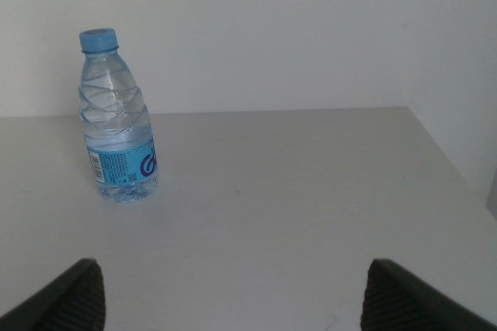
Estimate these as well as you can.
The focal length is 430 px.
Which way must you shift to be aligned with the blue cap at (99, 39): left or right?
left
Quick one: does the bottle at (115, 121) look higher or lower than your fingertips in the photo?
higher
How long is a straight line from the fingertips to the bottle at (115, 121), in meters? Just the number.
0.292
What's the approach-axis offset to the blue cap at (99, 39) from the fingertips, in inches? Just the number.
10.9
